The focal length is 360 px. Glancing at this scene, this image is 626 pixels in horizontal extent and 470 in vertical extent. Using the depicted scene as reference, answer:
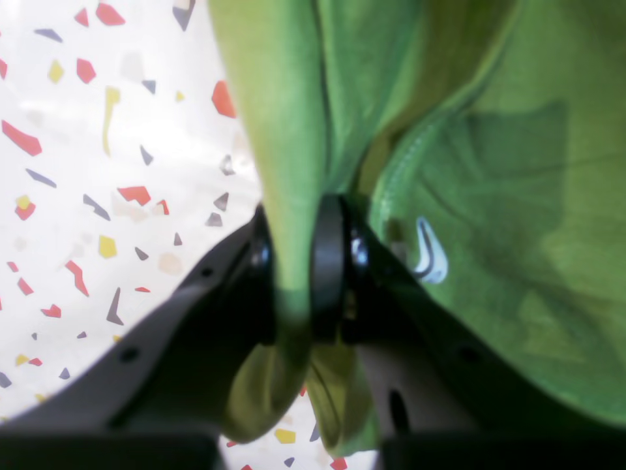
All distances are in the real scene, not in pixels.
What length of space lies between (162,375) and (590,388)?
174 mm

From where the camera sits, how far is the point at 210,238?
16.3 centimetres

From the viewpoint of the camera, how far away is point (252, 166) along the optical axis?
149 mm

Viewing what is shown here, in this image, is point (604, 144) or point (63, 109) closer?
point (604, 144)

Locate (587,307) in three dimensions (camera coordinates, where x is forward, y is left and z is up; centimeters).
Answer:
(14.4, -11.0, -2.9)

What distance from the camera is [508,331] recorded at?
0.14m

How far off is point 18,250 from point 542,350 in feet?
0.84

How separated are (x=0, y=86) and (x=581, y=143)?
23.9 cm

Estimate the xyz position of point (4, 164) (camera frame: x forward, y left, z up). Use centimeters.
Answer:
(16.7, 15.0, 3.4)

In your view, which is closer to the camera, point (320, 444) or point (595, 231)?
point (595, 231)

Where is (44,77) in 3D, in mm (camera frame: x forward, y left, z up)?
(149, 116, 68)

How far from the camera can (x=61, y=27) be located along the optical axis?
14.0 cm

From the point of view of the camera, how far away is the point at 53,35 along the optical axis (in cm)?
14.2

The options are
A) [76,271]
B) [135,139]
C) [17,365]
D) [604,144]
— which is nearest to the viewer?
[604,144]

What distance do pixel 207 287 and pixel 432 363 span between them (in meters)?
0.05

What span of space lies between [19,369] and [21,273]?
74 mm

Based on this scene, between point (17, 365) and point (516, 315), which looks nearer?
point (516, 315)

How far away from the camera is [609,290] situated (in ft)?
0.47

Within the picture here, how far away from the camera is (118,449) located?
0.04 meters

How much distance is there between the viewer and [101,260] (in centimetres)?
17.6

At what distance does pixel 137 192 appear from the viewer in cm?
15.9

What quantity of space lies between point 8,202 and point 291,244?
168 mm

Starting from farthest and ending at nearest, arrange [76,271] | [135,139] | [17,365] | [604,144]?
[17,365] > [76,271] > [135,139] > [604,144]
